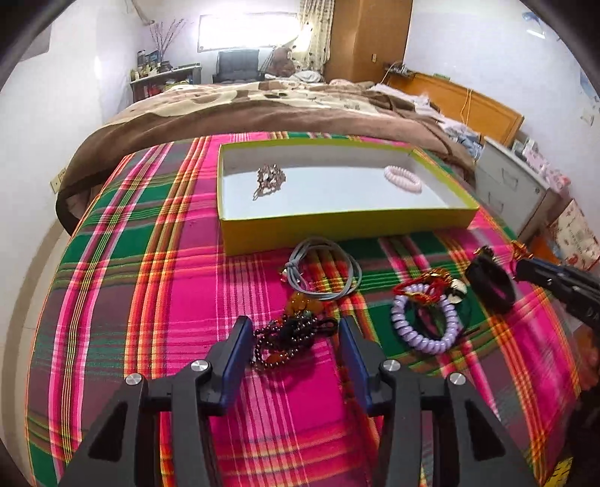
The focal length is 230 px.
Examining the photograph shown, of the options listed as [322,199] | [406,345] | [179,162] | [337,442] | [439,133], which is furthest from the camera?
[439,133]

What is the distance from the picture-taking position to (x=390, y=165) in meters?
0.302

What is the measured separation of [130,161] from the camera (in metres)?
0.269

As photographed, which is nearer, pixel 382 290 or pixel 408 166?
pixel 382 290

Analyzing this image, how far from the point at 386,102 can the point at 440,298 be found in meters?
1.416

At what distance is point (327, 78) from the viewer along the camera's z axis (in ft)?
6.759

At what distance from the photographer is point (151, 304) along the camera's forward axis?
130 mm

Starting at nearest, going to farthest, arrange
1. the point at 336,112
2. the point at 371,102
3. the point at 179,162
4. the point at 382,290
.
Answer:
the point at 382,290 < the point at 179,162 < the point at 336,112 < the point at 371,102

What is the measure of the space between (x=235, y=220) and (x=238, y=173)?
0.133 meters

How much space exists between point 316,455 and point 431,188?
1.101 feet

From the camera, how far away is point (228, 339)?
0.308 ft

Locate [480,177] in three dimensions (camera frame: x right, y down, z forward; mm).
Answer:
(867, -403, 783)

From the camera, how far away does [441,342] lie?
122mm

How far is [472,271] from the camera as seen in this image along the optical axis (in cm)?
16.6

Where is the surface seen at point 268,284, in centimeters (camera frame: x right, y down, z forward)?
(-1.9, 1.5, 15.2)

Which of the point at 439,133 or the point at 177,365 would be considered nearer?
the point at 177,365

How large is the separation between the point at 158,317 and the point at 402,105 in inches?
61.61

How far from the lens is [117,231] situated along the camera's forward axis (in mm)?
171

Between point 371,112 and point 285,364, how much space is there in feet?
3.994

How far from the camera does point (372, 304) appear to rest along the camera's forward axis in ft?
0.490

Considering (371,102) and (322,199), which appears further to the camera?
(371,102)

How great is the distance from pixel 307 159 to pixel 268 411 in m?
0.269

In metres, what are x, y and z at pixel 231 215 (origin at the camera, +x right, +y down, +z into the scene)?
(-0.058, -0.041, 0.195)
